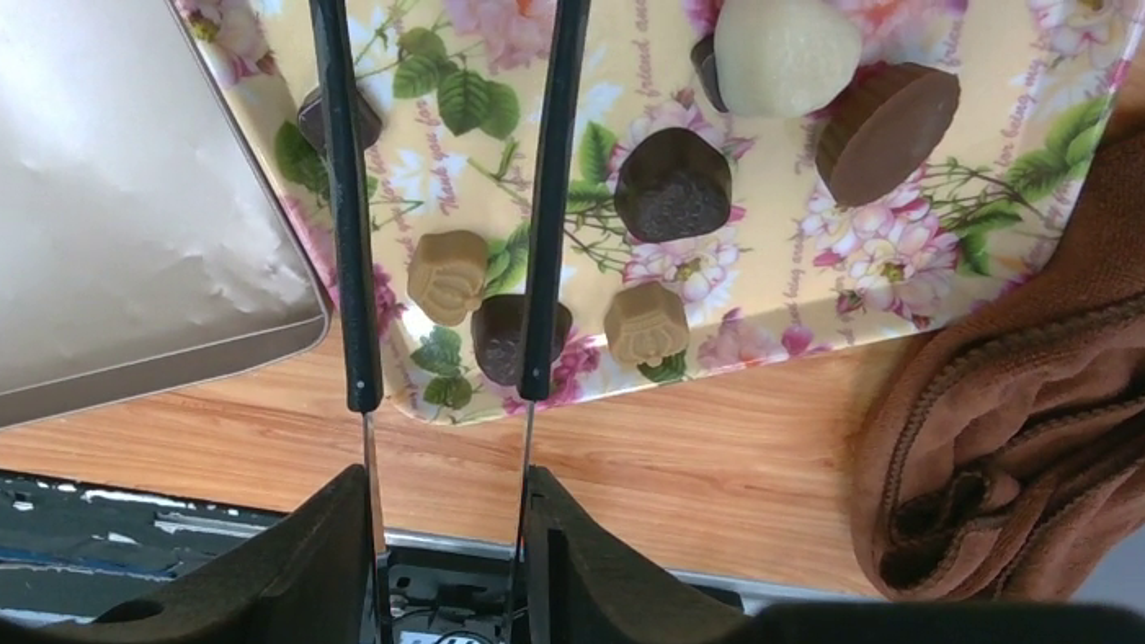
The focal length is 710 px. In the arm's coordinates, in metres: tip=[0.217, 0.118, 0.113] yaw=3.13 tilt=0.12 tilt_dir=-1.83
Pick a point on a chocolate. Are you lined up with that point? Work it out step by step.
Chocolate: at (892, 118)
Going straight down, the gripper lands at: (448, 272)
Gap right in the picture ≈ 0.112 m
Gap up in the picture ≈ 0.046 m
Picture right, in the arm's axes = (cos(yaw), sin(yaw)) = (cos(3.13), sin(3.13)) = (-1.000, 0.012)
Picture up, in the arm's axes = (-sin(yaw), cos(yaw)) = (-0.012, -1.000)
Move = gap right * picture right + gap up * picture up = 0.112 * (-1.000, 0.012) + 0.046 * (-0.012, -1.000) = (-0.113, -0.045) m
Target = tip + move = (0.217, 0.118) + (-0.113, -0.045) = (0.104, 0.073) m
Length of the move = sqrt((-0.113)^2 + (-0.045)^2) = 0.122 m
Lined up (within 0.02 m)? 0.122 >= 0.02, so no
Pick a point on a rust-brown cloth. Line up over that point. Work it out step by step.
Rust-brown cloth: at (1018, 432)
Going straight down, the gripper lands at: (448, 272)
Gap right in the picture ≈ 0.228 m
Gap up in the picture ≈ -0.090 m
Picture right, in the arm's axes = (cos(yaw), sin(yaw)) = (cos(3.13), sin(3.13)) = (-1.000, 0.012)
Picture up, in the arm's axes = (-sin(yaw), cos(yaw)) = (-0.012, -1.000)
Move = gap right * picture right + gap up * picture up = 0.228 * (-1.000, 0.012) + (-0.090) * (-0.012, -1.000) = (-0.227, 0.093) m
Target = tip + move = (0.217, 0.118) + (-0.227, 0.093) = (-0.010, 0.211) m
Length of the move = sqrt((-0.227)^2 + 0.093^2) = 0.245 m
Lined up before the move (within 0.02 m)? 0.245 >= 0.02, so no
